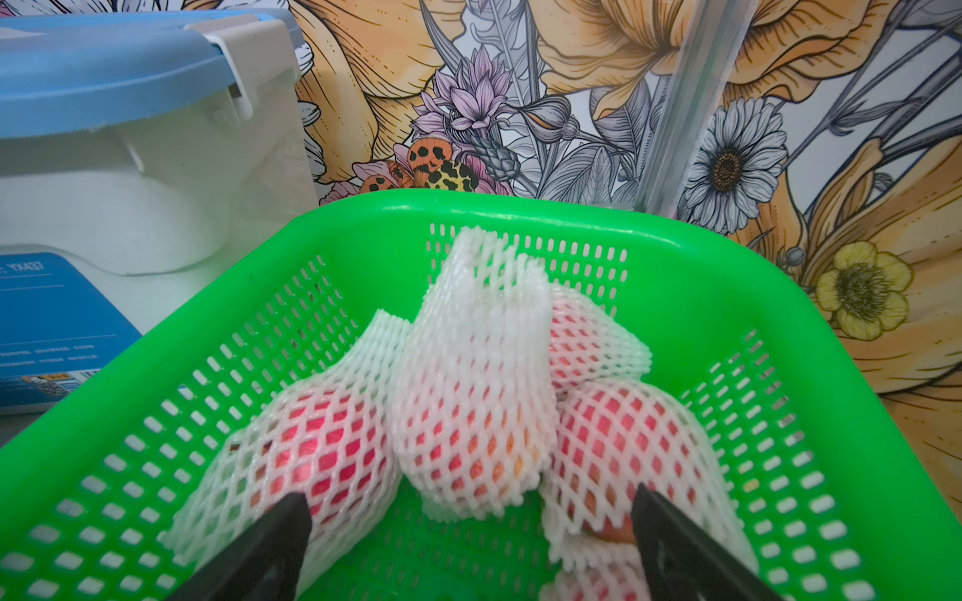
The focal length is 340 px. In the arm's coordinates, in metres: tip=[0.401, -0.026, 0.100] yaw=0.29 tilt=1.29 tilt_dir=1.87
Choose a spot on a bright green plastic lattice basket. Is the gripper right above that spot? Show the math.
Bright green plastic lattice basket: at (469, 208)
Going straight down, the gripper lands at: (479, 583)
Offset right in the picture: about -0.004 m
Offset up in the picture: about 0.169 m
Picture right, in the arm's axes = (cos(yaw), sin(yaw)) = (cos(0.29), sin(0.29)) = (0.958, 0.286)
Picture up, in the arm's axes = (-sin(yaw), cos(yaw)) = (-0.286, 0.958)
Move = offset right * picture right + offset up * picture up = -0.004 * (0.958, 0.286) + 0.169 * (-0.286, 0.958) = (-0.052, 0.161) m
Target = tip + move = (0.401, -0.026) + (-0.052, 0.161) = (0.349, 0.135) m
Length of the move = sqrt((-0.052)^2 + 0.161^2) = 0.169 m
Lined up (within 0.02 m)? 0.169 >= 0.02, so no
